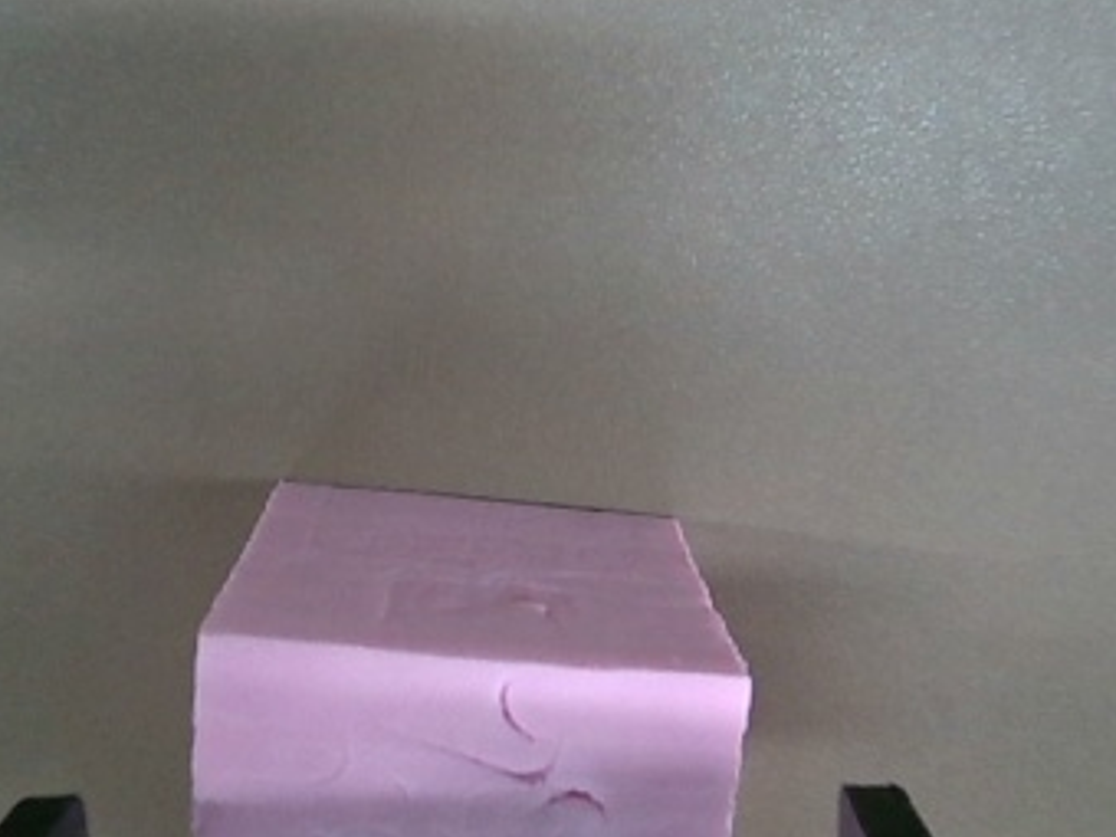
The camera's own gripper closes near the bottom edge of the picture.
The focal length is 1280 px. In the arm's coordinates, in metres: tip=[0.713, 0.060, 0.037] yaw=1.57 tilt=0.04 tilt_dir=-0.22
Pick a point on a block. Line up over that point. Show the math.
Block: at (471, 707)
Where the gripper would land: (465, 812)
Gap right in the image ~ 0.003 m
Gap up in the image ~ 0.025 m
Image right, in the arm's axes = (cos(yaw), sin(yaw)) = (cos(1.57), sin(1.57)) = (0.001, 1.000)
Image up, in the arm's axes = (-sin(yaw), cos(yaw)) = (-1.000, 0.001)
Move = gap right * image right + gap up * image up = 0.003 * (0.001, 1.000) + 0.025 * (-1.000, 0.001) = (-0.025, 0.003) m
New position = tip + move = (0.713, 0.060) + (-0.025, 0.003) = (0.688, 0.063) m
Distance to move = sqrt((-0.025)**2 + 0.003**2) = 0.025 m
Already lined up (within 0.02 m)? 0.025 >= 0.02, so no
